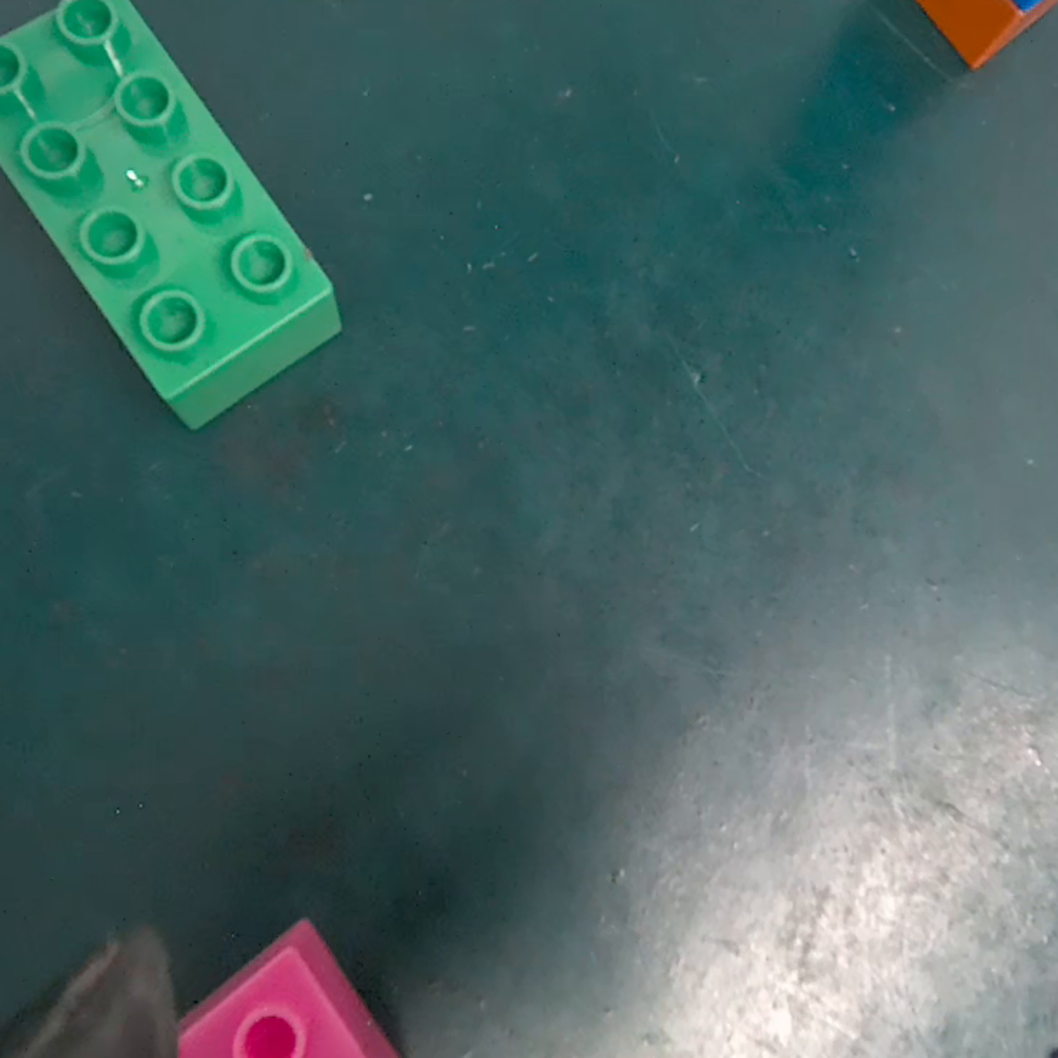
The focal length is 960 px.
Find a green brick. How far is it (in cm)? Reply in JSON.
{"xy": [169, 231], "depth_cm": 15.5}
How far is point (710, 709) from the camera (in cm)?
17.1
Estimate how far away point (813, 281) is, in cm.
19.2
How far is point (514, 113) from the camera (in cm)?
18.7
